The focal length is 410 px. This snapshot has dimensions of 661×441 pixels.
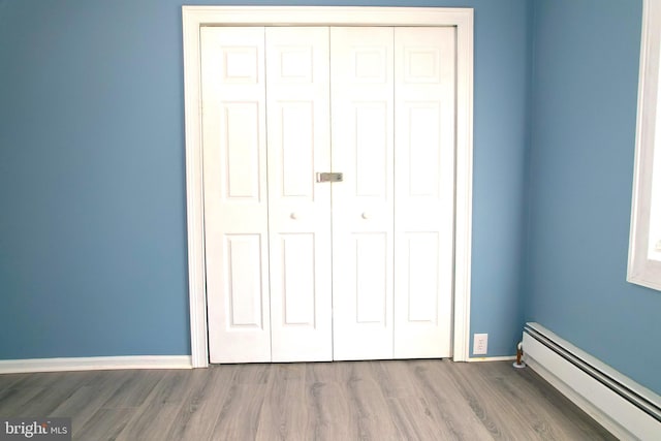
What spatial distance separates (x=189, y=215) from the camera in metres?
2.52

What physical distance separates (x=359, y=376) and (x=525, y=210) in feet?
4.85

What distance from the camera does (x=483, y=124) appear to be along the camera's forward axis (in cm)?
255

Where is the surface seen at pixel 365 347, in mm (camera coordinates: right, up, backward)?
(224, -824, -2633)

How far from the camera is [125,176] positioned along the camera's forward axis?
8.27 feet

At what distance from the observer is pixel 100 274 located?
255 centimetres

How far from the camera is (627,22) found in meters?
1.80

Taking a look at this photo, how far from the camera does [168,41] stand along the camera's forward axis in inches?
97.3

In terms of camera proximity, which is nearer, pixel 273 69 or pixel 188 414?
pixel 188 414

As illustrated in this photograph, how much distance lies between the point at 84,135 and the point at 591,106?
2.86 m

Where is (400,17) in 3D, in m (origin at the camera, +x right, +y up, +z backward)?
(0.43, 1.24, -2.48)

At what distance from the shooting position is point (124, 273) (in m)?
2.56

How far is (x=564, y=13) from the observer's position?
224 cm

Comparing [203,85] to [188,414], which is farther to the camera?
[203,85]

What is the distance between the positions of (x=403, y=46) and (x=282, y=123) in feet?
2.92

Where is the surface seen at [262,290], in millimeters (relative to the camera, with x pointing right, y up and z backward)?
(-434, -450, -2604)

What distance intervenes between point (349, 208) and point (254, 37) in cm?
120

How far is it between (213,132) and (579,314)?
2319 millimetres

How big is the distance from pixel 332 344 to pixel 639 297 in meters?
1.66

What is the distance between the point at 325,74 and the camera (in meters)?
2.52
